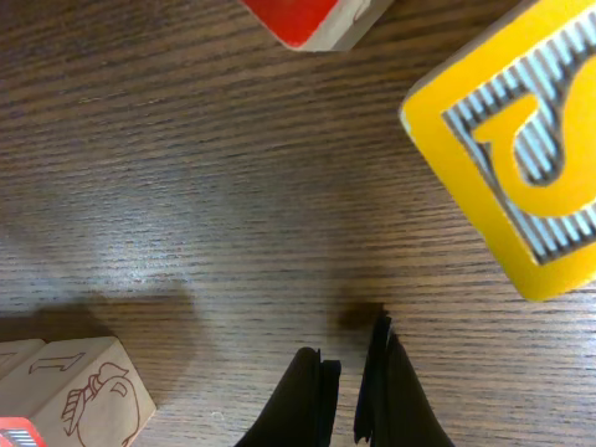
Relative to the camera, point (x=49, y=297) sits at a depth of 5.0 inches.
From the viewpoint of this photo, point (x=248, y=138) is 3.4 inches away.
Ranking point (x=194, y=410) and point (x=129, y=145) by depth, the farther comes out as point (x=194, y=410).
